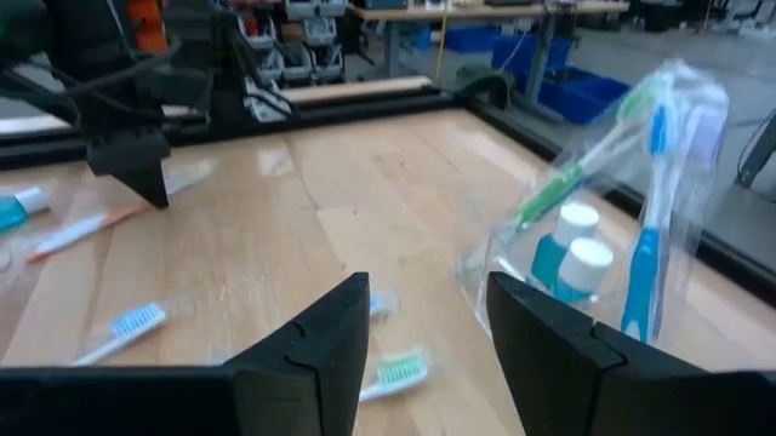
Homework: in the wrist camera image, how far above or below the gripper axis is the blue-bristled toothbrush near (143,319)? Use centimeters. Positive means down.
10.4
Must the jaws be moved left so they line up with the small mouthwash bottle near (588,259)? Answer yes or no.
no
How far must I push the gripper forward so the fingertips line up with the small mouthwash bottle near (588,259)? Use centimeters.
9.0
Does the blue-bristled toothbrush near (143,319) lie on the left-hand or right-hand side of the gripper?
left
Would the hand remain short of the blue-bristled toothbrush near (143,319) following a 30 centimeters forward move along its axis? Answer yes or no.
no
